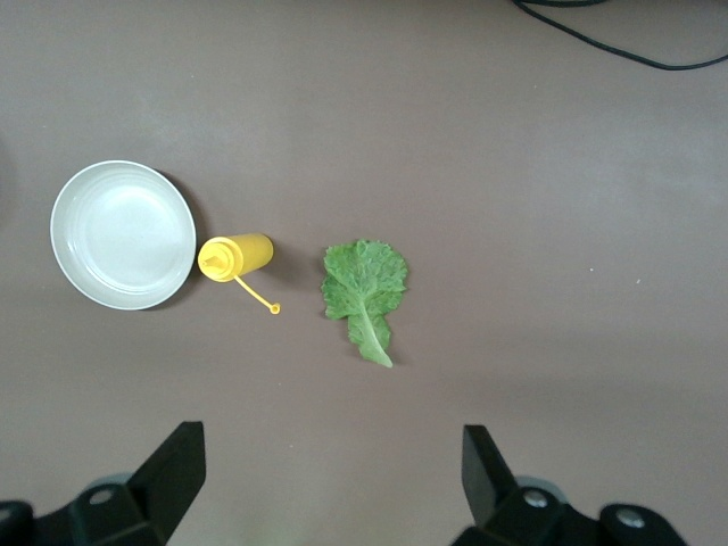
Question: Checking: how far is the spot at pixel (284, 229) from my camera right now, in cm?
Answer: I'd say 59.9 cm.

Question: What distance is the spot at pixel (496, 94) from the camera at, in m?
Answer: It's 0.561 m away.

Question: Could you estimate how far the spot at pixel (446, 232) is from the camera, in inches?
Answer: Depth: 23.3 in.

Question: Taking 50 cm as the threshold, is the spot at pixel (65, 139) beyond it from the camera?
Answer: yep

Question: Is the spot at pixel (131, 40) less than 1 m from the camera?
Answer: yep

